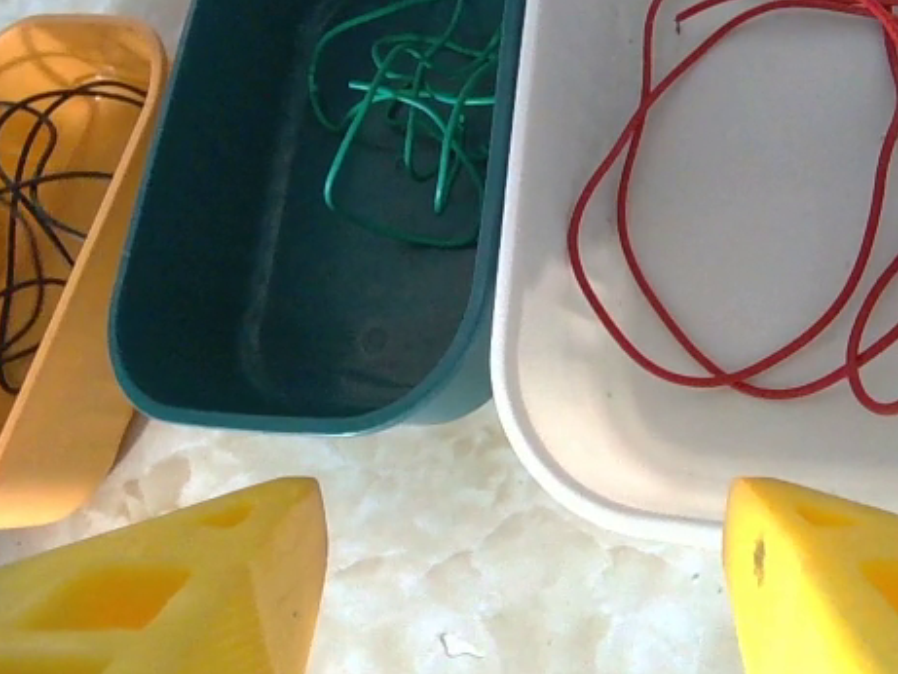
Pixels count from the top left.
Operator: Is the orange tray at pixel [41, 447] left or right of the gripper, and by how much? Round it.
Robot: 19 cm to the left.
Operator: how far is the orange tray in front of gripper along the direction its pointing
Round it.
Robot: About 17 cm.
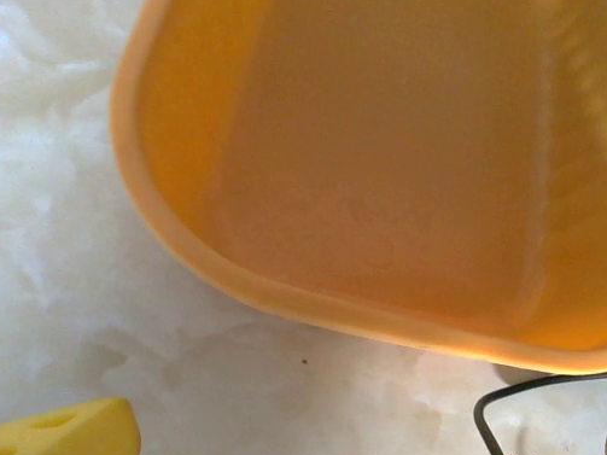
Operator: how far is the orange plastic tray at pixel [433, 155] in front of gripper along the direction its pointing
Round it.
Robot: About 13 cm.
